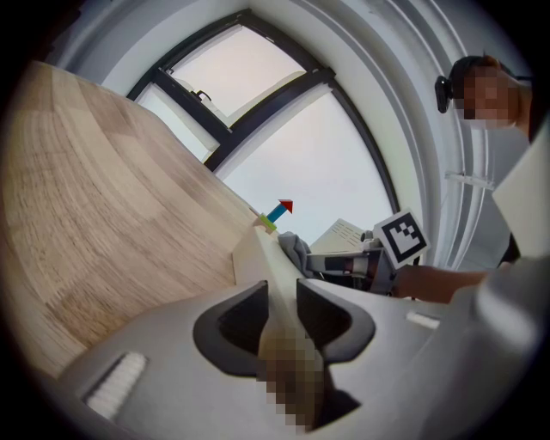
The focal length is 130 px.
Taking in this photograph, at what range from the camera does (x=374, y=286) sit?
135 millimetres

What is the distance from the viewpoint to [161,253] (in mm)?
93

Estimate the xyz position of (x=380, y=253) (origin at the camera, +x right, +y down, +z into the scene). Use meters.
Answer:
(0.134, 0.046, 0.140)

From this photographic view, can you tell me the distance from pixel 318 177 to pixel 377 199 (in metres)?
0.71

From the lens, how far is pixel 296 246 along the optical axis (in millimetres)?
200

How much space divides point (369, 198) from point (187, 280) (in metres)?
1.36

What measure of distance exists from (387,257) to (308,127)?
0.95m

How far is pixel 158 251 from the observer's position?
9.1cm

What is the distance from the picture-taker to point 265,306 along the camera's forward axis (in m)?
0.10

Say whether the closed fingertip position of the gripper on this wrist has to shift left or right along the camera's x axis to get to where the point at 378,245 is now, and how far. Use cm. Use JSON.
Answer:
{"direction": "right", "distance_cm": 13.5}

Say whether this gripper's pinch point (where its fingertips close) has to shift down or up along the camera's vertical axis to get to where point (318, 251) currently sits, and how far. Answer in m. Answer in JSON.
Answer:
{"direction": "down", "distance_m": 0.094}

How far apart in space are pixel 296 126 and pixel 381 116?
61.3cm

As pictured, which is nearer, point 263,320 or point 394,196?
point 263,320

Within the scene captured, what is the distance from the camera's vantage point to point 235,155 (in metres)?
0.76

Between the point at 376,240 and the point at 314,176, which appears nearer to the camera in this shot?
the point at 376,240

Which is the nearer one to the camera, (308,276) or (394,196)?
(308,276)

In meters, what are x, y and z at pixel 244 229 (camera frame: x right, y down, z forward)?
(-0.079, 0.026, 0.302)

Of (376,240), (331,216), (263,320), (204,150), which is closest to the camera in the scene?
(263,320)

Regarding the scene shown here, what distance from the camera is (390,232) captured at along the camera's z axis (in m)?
0.14

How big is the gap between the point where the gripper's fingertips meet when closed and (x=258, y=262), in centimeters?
4.5

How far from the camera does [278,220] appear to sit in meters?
0.95

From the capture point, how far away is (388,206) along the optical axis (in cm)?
113.8

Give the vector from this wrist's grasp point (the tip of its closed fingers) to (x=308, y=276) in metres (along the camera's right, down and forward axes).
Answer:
(0.042, 0.039, 0.085)

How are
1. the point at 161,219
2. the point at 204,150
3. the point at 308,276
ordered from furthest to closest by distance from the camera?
the point at 204,150 > the point at 308,276 > the point at 161,219

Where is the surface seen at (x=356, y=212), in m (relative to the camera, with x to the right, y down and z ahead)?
(0.711, -0.058, 1.065)

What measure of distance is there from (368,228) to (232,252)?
54.43 inches

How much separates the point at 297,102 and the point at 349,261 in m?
1.00
